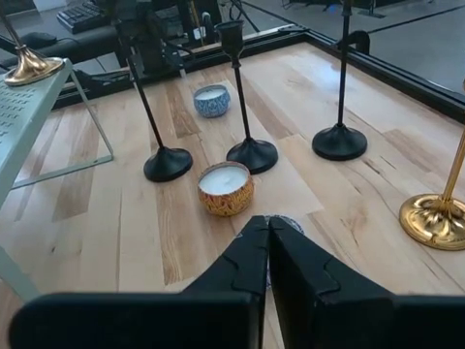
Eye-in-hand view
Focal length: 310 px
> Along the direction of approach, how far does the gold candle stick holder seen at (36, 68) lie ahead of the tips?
26.3 centimetres
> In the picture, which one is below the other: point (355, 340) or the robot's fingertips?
point (355, 340)
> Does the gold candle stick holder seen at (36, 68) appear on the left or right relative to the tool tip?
left
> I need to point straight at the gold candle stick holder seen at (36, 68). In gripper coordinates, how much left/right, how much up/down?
23.2 centimetres left, 4.7 centimetres up
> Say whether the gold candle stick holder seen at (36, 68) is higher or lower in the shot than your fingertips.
higher
